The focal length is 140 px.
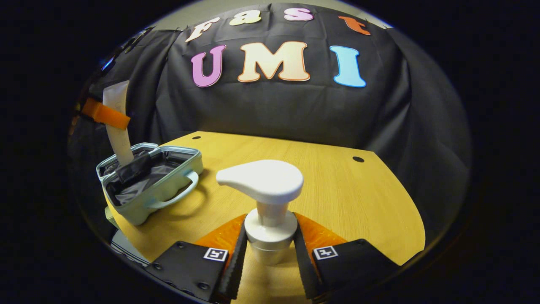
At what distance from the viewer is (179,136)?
89.0 cm

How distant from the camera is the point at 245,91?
652 mm

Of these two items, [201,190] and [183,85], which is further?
[183,85]

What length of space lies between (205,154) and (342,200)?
1.735 feet

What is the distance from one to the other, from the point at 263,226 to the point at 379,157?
86.4 centimetres

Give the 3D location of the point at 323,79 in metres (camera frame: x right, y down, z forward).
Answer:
(0.275, -0.441, 0.545)

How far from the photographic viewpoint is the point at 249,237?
0.102 metres

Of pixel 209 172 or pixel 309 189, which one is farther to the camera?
pixel 209 172

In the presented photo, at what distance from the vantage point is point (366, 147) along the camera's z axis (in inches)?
24.86

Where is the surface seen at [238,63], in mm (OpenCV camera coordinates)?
(-169, -568, 560)

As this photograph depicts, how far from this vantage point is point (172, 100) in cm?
74.6

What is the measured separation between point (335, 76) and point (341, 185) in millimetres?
599

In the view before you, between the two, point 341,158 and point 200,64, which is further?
point 200,64

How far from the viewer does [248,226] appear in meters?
0.105

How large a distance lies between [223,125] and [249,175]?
2.529 feet

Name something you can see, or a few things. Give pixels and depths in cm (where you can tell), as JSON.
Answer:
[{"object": "table", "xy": [346, 198], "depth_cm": 29.6}, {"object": "open case", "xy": [148, 179]}, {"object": "white pump bottle", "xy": [265, 198], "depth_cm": 7.6}]

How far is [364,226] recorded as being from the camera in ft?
0.662

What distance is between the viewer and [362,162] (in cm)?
48.9
